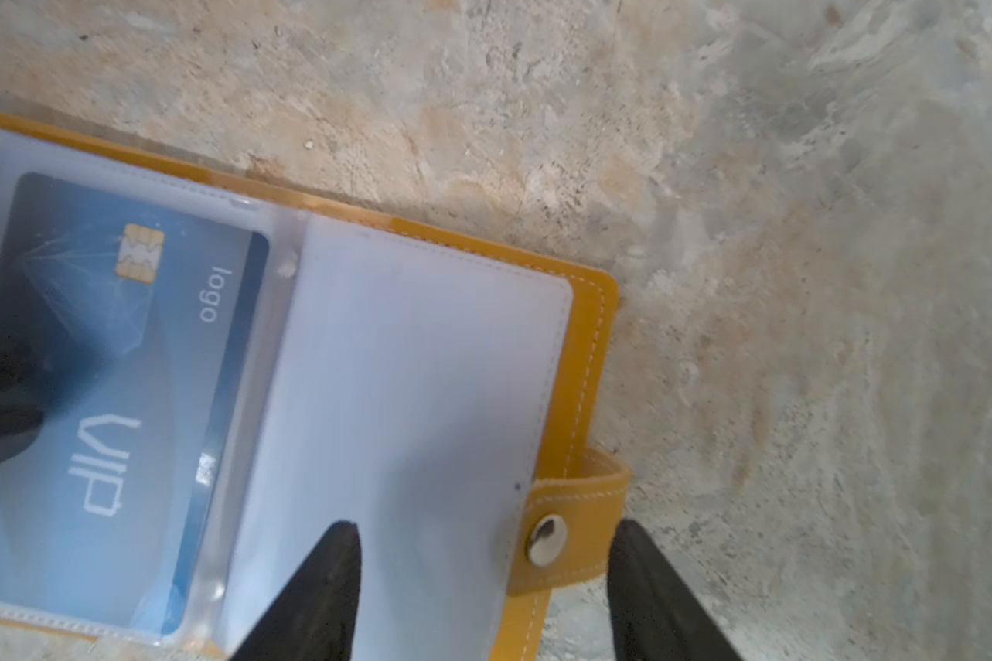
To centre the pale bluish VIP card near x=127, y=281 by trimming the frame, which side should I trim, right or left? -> Right
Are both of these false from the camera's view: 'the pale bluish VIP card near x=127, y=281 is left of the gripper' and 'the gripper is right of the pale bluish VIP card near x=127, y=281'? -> No
